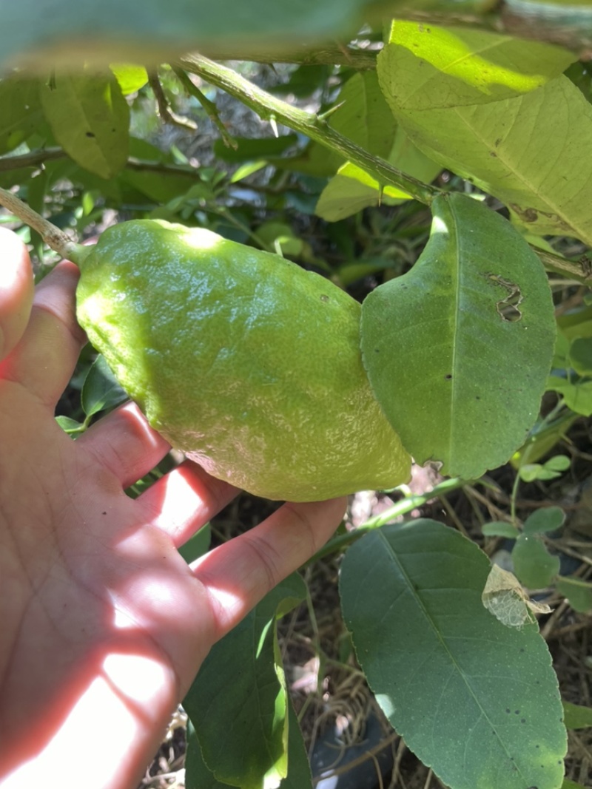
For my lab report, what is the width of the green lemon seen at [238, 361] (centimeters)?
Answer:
Something like 6.6 centimeters.
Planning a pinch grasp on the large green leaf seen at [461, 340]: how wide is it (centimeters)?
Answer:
Best guess: 5.3 centimeters.
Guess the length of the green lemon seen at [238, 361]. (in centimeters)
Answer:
Best guess, 11.6 centimeters.
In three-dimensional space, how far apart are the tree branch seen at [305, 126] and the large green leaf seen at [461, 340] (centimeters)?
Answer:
About 9.0 centimeters.
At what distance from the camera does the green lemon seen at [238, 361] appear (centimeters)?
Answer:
Roughly 25.4 centimeters.
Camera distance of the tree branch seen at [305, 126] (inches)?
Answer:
It's 10.9 inches away.
